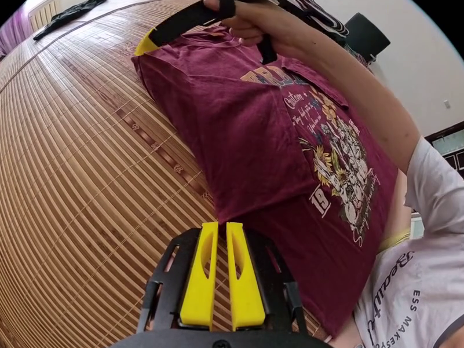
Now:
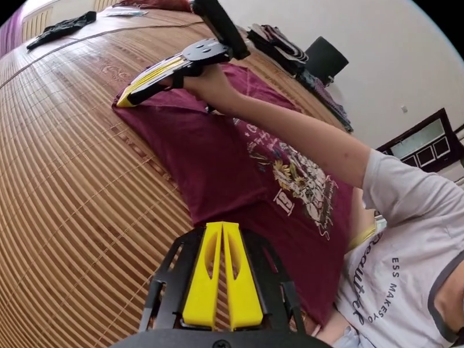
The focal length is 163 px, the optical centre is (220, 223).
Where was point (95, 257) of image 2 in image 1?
[100, 262]
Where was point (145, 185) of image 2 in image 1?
[152, 180]
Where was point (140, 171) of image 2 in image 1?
[148, 163]
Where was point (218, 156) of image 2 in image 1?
[243, 141]
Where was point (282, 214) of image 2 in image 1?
[316, 216]
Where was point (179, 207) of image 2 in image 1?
[192, 206]
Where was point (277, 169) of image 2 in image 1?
[317, 157]
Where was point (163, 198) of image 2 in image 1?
[173, 196]
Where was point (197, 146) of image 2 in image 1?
[217, 129]
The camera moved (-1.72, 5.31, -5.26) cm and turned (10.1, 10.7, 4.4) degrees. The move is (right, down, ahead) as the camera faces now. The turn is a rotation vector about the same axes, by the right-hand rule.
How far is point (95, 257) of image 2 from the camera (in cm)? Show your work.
In image 1: (100, 262)
Lens distortion: too large to triangulate
Estimated depth ≈ 20.8 cm
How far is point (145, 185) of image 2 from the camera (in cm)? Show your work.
In image 1: (152, 180)
Lens distortion: too large to triangulate
Estimated depth ≈ 27.8 cm
